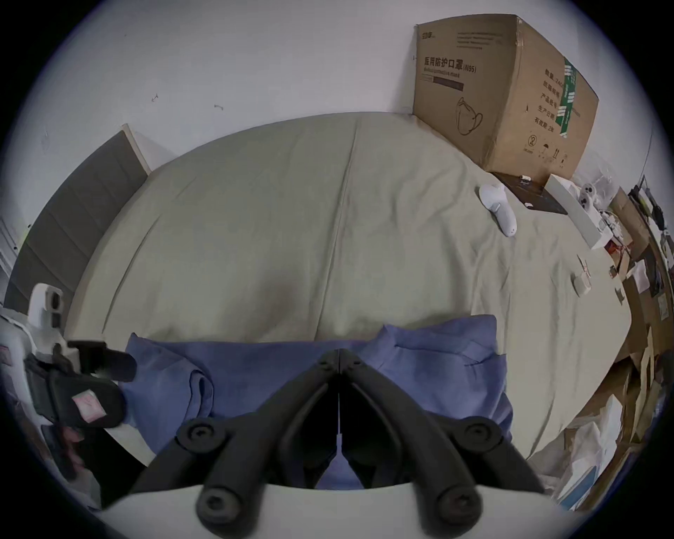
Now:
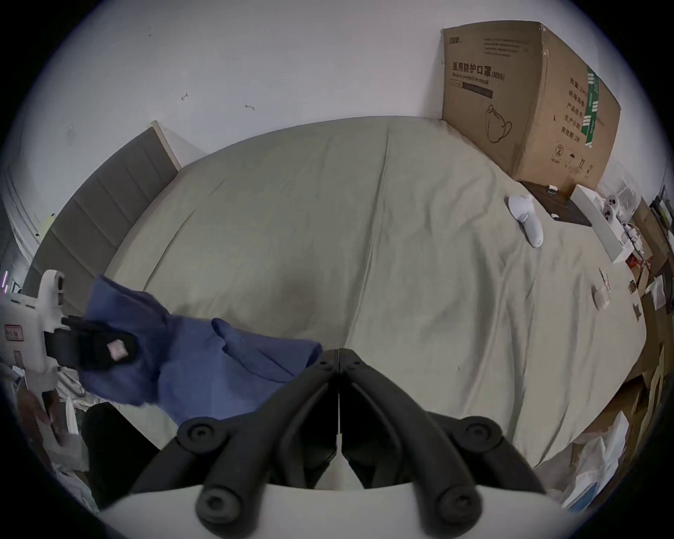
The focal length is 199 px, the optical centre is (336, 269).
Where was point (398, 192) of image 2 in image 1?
[364, 185]
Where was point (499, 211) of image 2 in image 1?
[469, 201]
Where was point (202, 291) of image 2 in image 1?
[168, 298]
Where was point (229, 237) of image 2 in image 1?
[193, 240]
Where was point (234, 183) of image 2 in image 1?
[200, 185]
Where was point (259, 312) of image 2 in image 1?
[222, 316]
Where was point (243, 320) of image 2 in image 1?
[206, 326]
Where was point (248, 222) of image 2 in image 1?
[212, 224]
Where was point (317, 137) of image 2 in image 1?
[285, 134]
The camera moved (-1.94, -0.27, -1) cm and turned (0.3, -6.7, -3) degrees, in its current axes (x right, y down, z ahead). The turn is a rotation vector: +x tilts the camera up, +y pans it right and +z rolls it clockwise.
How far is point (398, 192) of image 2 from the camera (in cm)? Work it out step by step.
Match in image 1: (364, 185)
Lens distortion: too large to triangulate
Depth: about 35.9 cm
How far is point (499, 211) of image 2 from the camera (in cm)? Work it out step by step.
Match in image 1: (469, 201)
Lens distortion: too large to triangulate
Depth: about 30.2 cm
